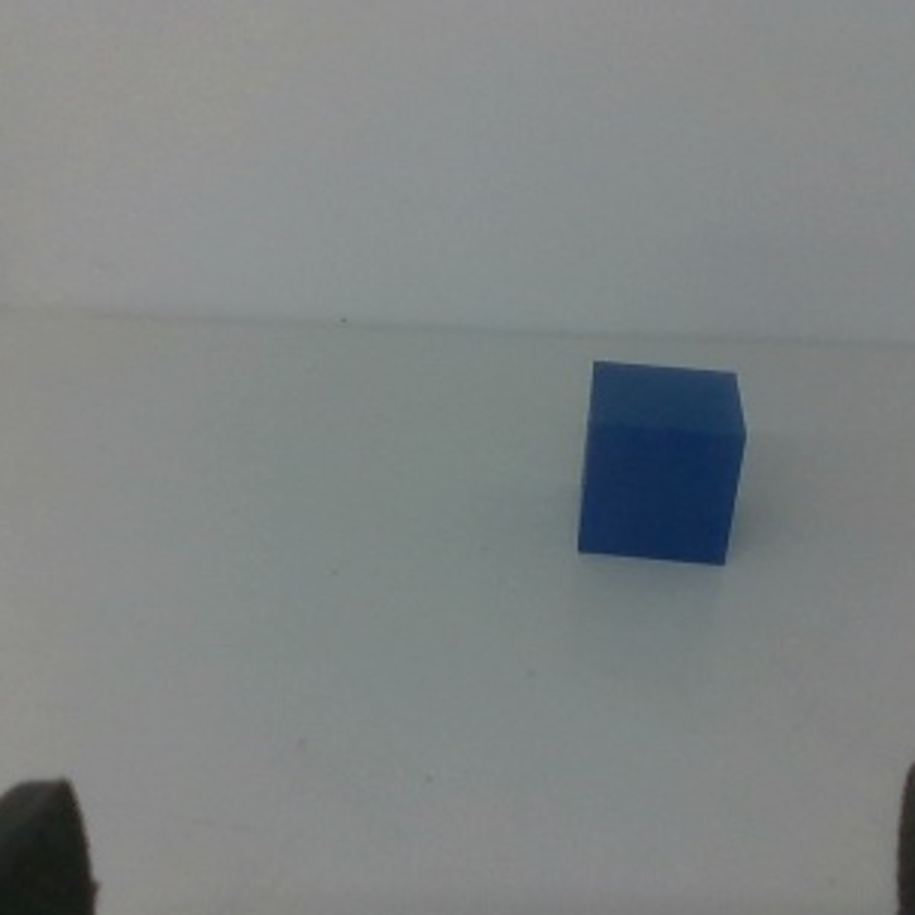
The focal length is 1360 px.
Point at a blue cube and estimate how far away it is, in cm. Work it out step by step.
Location: (663, 410)
Edges: (654, 559), (672, 367)
Size in the image = sqrt((672 - 654)**2 + (559 - 367)**2) = 193 px
Physical size ~ 6.7 cm
Depth = focal length * physical size / size in the image = 1360 * 6.7 / 193 = 47.2 cm
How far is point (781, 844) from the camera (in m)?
0.353
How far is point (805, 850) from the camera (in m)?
0.351
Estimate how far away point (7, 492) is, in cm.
49.9
